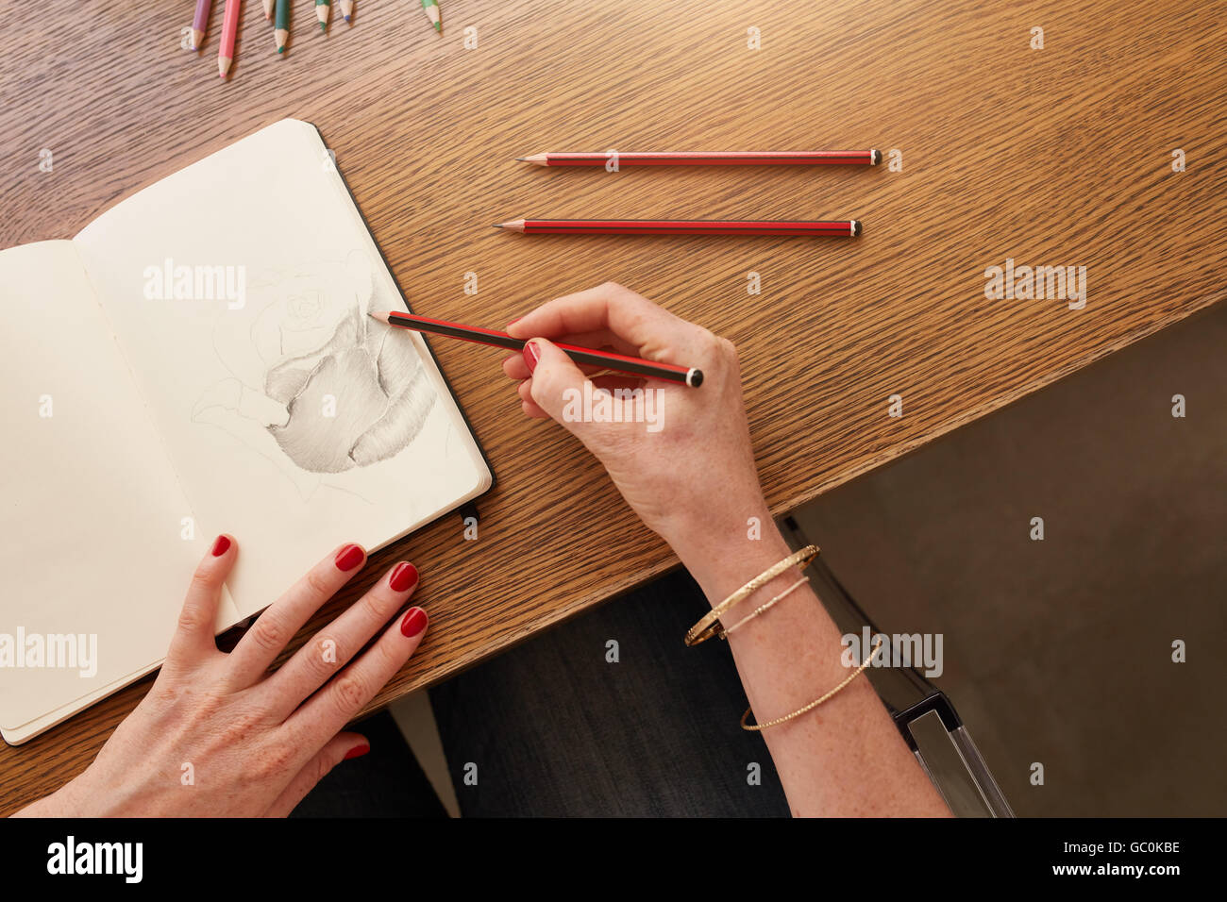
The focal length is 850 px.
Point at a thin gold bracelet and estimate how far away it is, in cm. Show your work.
Position in the image: (815, 701)
Endpoints: (744, 729), (882, 645)
Size in the image = sqrt((882 - 744)^2 + (729 - 645)^2) = 162 px
True size ≈ 6.9 cm
Distance from the camera = focal length * true size / size in the image = 850 * 6.9 / 162 = 36.2 cm
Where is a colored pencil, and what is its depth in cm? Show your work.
Position in the image: (686, 227)
Endpoints: (495, 227), (860, 229)
Size in the image = sqrt((860 - 495)^2 + (229 - 227)^2) = 365 px
True size ≈ 17.0 cm
Distance from the camera = focal length * true size / size in the image = 850 * 17.0 / 365 = 39.6 cm
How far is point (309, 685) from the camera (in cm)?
37.6
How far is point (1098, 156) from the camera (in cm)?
39.6
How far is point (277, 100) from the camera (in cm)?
41.7
